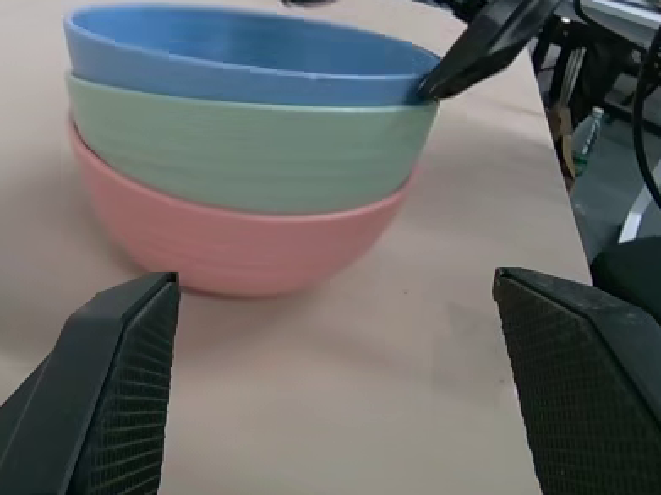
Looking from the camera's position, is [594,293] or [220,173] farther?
[220,173]

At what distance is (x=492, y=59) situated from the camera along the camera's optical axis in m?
0.211

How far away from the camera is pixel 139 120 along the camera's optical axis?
0.650 feet

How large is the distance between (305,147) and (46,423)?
14.6cm

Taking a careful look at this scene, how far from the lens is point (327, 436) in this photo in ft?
0.687

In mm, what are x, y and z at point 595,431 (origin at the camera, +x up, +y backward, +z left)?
(-20, -74, -28)

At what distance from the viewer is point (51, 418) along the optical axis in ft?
0.209

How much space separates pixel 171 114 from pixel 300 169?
0.042 m

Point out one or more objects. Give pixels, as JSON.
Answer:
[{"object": "blue bowl", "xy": [242, 54]}]

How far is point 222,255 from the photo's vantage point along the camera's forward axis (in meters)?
0.218

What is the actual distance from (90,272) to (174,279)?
0.156 m

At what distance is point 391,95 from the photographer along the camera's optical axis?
0.676 ft

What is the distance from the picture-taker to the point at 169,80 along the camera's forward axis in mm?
191

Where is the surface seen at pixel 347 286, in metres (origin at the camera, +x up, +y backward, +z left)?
(-0.016, -0.278, -0.007)

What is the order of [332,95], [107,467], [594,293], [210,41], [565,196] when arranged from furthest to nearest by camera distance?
[565,196] > [210,41] > [332,95] > [594,293] > [107,467]

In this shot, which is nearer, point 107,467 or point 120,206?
point 107,467

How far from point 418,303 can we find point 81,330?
0.708ft

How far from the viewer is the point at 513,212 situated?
37.7 cm
